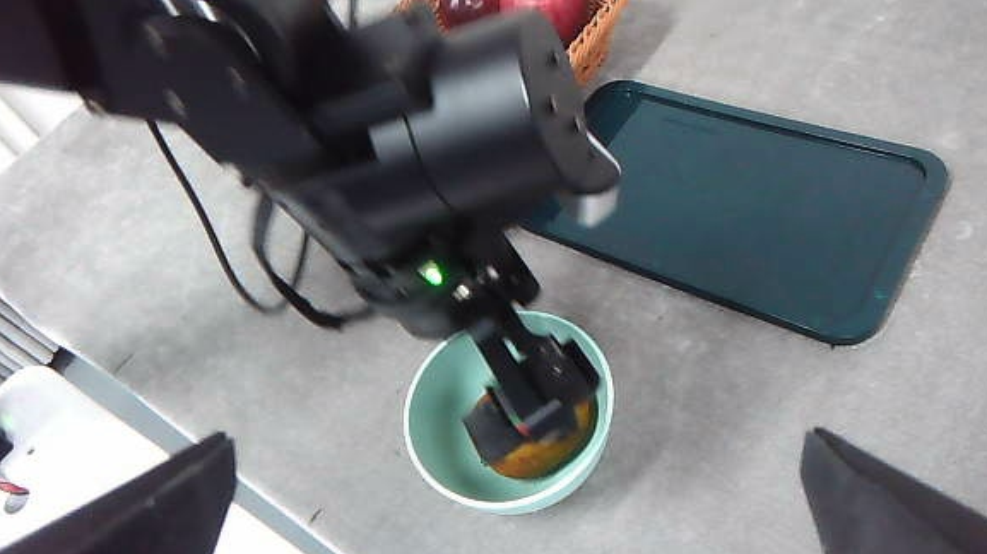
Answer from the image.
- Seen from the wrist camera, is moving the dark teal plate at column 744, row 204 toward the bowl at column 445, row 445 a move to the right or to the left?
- Left.
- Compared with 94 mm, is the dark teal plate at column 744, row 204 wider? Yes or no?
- Yes.
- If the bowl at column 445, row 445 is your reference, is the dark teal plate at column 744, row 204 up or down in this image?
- Up.
